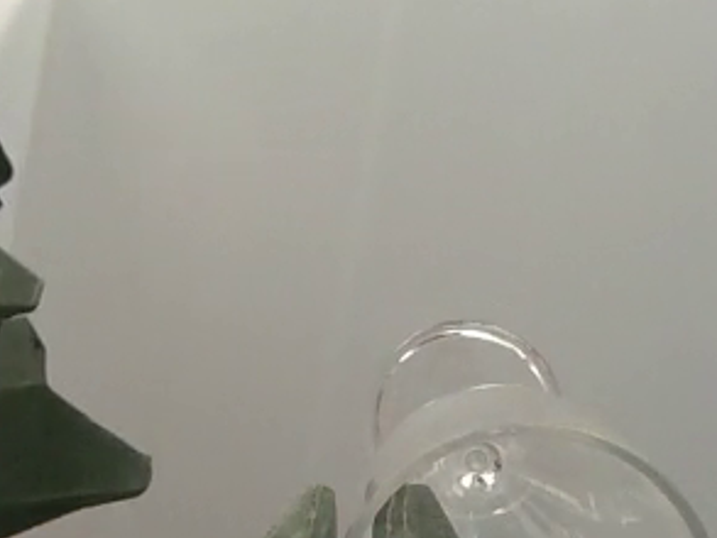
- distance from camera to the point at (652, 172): 67.6 cm
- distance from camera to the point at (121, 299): 90.2 cm
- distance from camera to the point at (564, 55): 72.8 cm
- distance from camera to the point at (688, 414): 62.8 cm
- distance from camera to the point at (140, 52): 94.2 cm
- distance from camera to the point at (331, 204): 80.7 cm
